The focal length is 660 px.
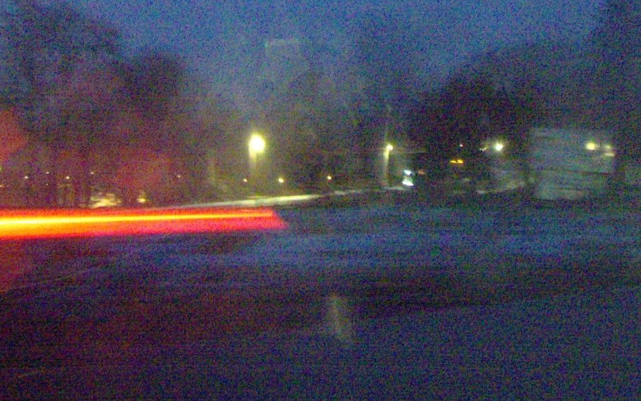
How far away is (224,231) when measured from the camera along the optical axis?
2.93 metres

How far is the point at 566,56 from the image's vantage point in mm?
50963

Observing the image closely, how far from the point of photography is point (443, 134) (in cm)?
4832

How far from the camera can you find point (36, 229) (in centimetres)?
263

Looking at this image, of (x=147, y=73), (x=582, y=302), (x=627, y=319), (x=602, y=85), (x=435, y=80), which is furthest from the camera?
(x=147, y=73)

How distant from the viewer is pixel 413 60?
44.0 metres

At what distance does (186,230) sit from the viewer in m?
3.75

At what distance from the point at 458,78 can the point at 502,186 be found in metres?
8.33

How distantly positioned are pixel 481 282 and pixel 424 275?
826 millimetres

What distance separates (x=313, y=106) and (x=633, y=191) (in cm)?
1832

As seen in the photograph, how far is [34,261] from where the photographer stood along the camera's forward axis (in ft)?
8.35

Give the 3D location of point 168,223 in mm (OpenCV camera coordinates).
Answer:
(-885, 130, 3809)

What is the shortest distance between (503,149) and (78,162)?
1889 inches

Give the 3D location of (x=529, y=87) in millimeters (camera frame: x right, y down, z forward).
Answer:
(14800, -7824, 49128)

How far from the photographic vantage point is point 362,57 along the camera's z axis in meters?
41.9

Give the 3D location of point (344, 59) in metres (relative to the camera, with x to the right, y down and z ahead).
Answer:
(1.45, -8.64, 42.34)

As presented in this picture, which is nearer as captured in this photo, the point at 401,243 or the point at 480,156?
the point at 401,243

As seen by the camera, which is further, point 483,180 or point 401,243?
point 483,180

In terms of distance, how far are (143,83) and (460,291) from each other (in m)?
64.7

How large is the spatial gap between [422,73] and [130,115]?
124 feet

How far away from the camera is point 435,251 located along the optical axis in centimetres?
1035

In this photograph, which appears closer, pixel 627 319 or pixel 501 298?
pixel 627 319

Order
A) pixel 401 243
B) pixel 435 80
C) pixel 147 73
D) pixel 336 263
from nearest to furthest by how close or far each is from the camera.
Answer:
pixel 336 263 < pixel 401 243 < pixel 435 80 < pixel 147 73
